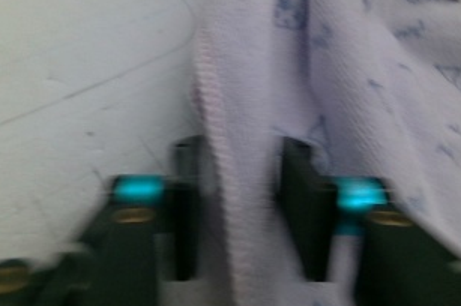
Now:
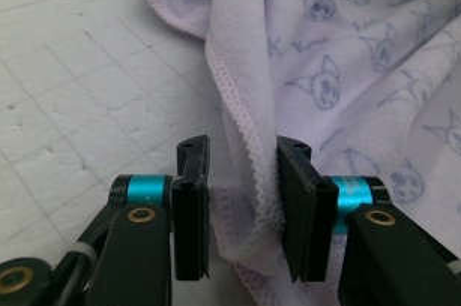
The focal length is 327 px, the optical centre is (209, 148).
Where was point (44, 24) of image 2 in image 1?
[37, 156]
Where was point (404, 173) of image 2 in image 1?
out of view
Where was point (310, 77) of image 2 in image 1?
hidden
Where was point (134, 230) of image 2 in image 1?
on the gripper
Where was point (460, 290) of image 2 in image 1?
on the gripper
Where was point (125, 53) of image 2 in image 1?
hidden
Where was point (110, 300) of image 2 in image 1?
on the gripper
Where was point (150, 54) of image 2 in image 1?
hidden
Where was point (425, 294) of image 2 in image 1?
on the gripper
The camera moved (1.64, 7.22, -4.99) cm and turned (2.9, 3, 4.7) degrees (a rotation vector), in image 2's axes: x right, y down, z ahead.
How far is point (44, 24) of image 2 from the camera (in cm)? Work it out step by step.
Same point in image 1: (37, 156)
Lens distortion: small
Without the rotation = (37, 156) rotated by (-2.9, -3, -4.7) degrees = (16, 188)
Parallax in y = 188 - 24 = 164 px
Pixels from centre = 188 - 148 = 40 px
Depth = (focal length * move down - pixels from centre * move ahead) / parallax = (327 * 7.22 - 40 * (-4.99)) / 164 = (2360.94 - (-199.6)) / 164 = 2560.54 / 164 = 15.6 cm
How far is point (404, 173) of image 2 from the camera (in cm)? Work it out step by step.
Same point in image 1: out of view, so can't triangulate
Estimated depth ≈ 13.1 cm
